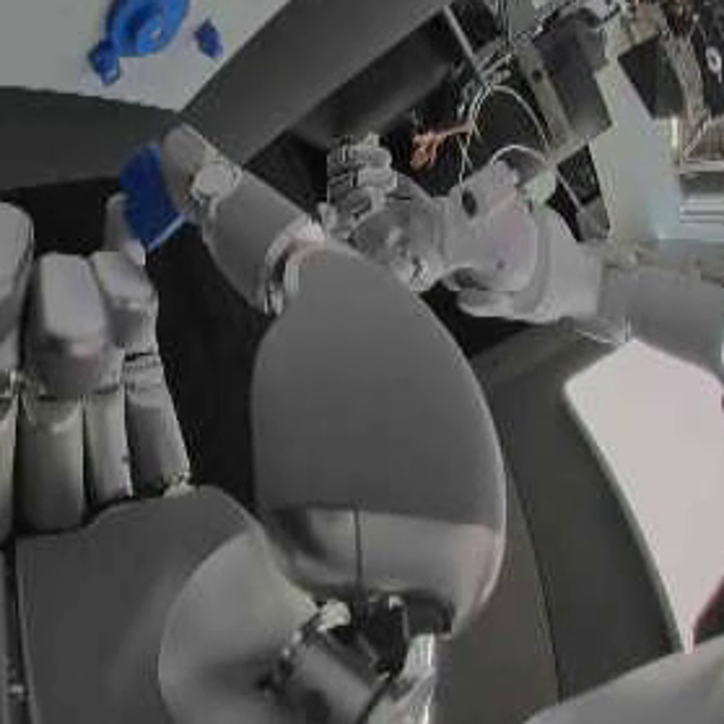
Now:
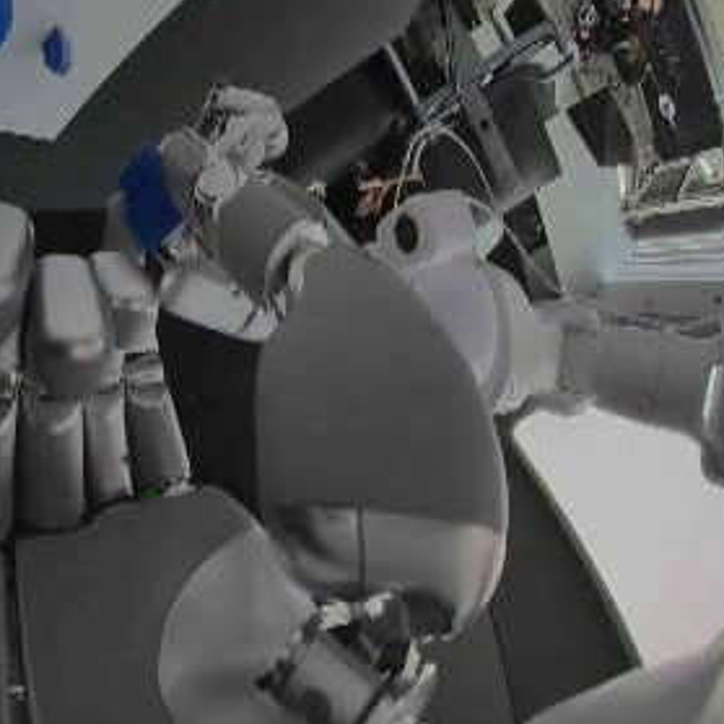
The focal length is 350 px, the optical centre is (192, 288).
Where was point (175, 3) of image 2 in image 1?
out of view
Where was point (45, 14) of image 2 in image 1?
[207, 10]
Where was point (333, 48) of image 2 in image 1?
[401, 15]
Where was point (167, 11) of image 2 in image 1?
[285, 2]
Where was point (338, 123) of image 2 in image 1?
[394, 76]
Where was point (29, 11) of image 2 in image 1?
[198, 8]
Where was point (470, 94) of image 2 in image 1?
[522, 46]
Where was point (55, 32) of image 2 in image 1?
[207, 23]
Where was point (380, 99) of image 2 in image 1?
[433, 50]
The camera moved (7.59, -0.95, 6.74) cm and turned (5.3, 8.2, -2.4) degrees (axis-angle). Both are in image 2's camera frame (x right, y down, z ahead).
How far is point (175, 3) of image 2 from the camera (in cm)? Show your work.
Match in image 1: out of view, so can't triangulate
Estimated depth ≈ 24.8 cm
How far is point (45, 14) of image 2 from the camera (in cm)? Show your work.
Match in image 1: (207, 10)
Lens distortion: too large to triangulate
Estimated depth ≈ 19.1 cm
